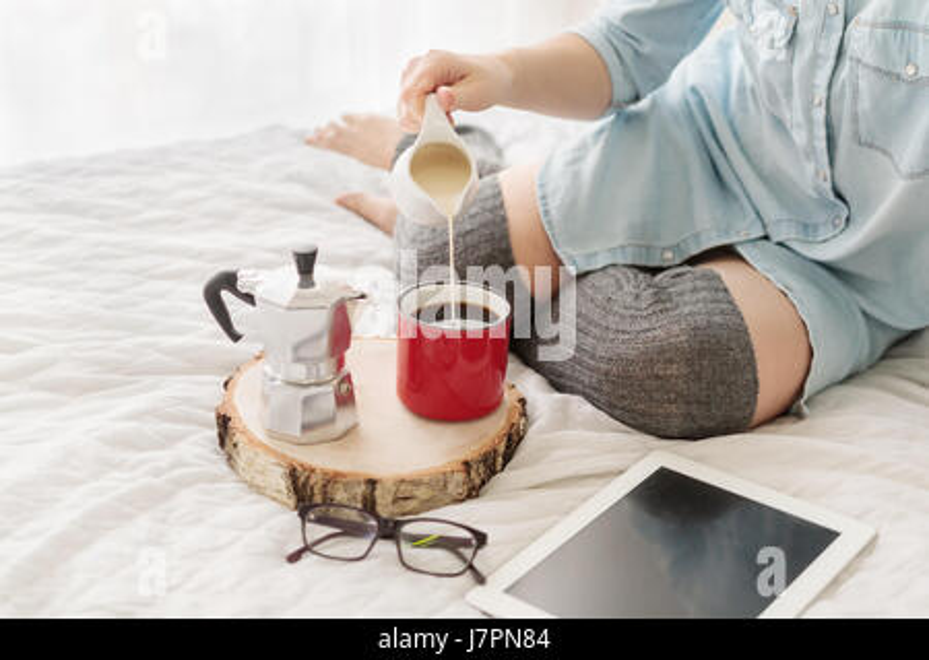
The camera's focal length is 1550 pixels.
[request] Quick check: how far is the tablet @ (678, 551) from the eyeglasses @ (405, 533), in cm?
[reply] ~20.0 centimetres.
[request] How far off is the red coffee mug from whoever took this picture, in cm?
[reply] ~119.9 centimetres.
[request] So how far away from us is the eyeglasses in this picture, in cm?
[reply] ~114.0 centimetres.
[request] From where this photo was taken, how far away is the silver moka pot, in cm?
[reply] ~116.4 centimetres.
